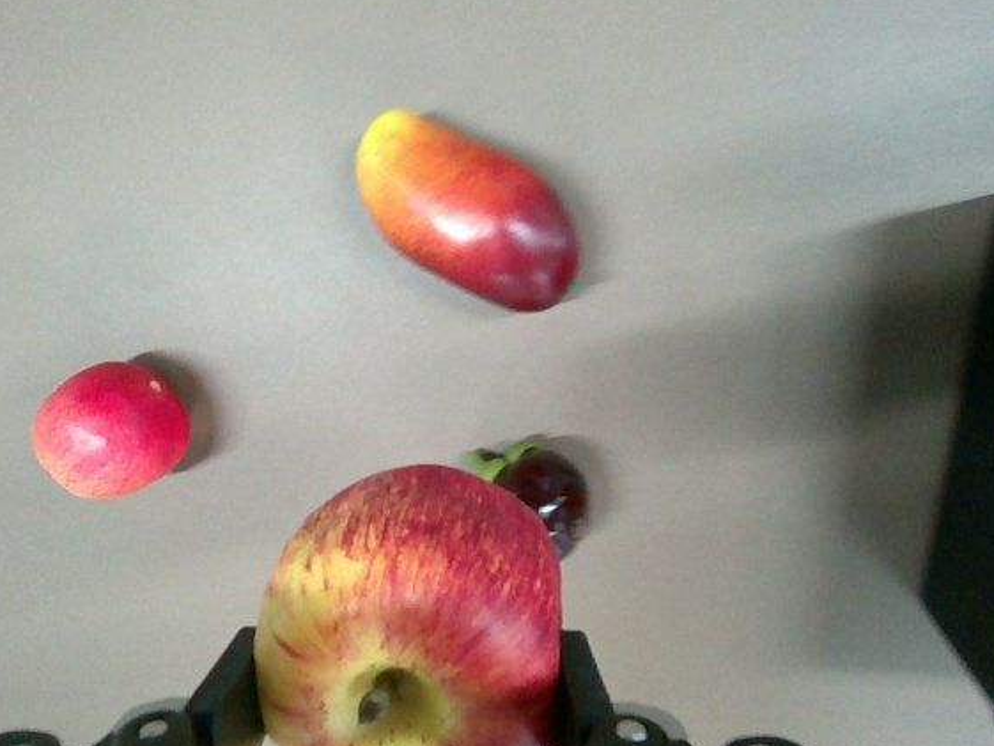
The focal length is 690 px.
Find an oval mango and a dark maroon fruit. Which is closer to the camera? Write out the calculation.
Oval mango: pixel (466, 208), depth ≈ 30.4 cm
Dark maroon fruit: pixel (553, 489), depth ≈ 34.7 cm
Depths: 30.4 < 34.7
Closer: oval mango
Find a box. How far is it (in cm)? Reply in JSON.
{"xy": [975, 523], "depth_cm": 32.7}
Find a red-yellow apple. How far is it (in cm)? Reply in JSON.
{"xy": [410, 642], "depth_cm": 13.0}
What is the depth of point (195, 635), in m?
0.467
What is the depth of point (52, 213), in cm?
39.7
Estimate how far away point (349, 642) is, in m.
0.131
